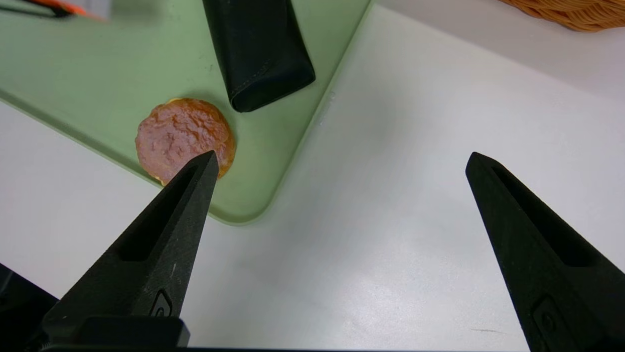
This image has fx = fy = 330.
Length of the straight line joining the bun seen at (179, 134) and point (287, 262) (centimeters)? Roughly is fine. Digits only.
13
how far between point (64, 69) and point (415, 327)
(Unit: centimeters) Roughly is fine. Digits only.
39
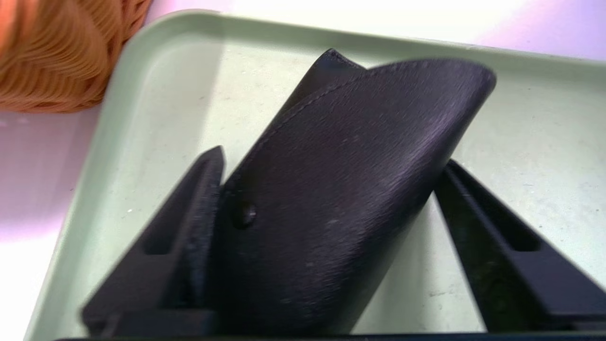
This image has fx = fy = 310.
Length of the straight line joining point (573, 221) and the long black pouch seen at (341, 189) (centimeters)? Roughly is fine. Digits only.
11
how far between point (341, 20) and point (442, 79)
(Unit: centimeters) Roughly is fine. Digits only.
8
